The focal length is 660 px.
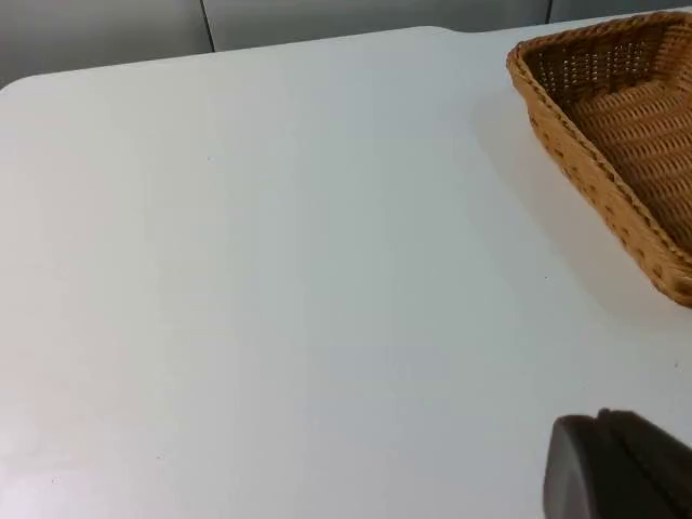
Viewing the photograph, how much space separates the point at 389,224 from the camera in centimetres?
55.8

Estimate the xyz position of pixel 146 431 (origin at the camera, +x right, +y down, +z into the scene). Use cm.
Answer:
(-13.7, 10.8, 44.8)

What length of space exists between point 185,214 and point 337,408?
24.4 cm

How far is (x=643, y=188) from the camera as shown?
1.835 ft

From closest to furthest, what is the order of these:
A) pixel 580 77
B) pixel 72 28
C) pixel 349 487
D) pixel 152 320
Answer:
pixel 349 487 < pixel 152 320 < pixel 580 77 < pixel 72 28

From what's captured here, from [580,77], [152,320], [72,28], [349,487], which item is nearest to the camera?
[349,487]

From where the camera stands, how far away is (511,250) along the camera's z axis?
527 millimetres

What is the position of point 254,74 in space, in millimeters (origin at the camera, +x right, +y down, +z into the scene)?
(-105, -217, 732)

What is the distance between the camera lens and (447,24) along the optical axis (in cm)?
82.7

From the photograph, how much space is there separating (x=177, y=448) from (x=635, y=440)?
0.378 m

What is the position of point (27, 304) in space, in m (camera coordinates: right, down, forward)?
(-0.258, 0.026, 0.535)

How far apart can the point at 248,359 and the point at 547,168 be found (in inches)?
12.26

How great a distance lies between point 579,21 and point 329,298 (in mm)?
485

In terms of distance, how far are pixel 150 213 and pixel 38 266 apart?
102 millimetres

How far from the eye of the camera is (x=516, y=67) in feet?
1.963

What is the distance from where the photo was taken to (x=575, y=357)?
0.457 meters

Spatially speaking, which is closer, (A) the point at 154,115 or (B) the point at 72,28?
(A) the point at 154,115

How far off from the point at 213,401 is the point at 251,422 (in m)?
0.033

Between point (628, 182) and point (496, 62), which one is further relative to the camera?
point (496, 62)

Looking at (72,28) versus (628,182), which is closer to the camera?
(628,182)

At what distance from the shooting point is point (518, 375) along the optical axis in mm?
451

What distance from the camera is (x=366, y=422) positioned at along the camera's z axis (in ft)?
1.437

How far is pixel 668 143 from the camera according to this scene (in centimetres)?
59.3
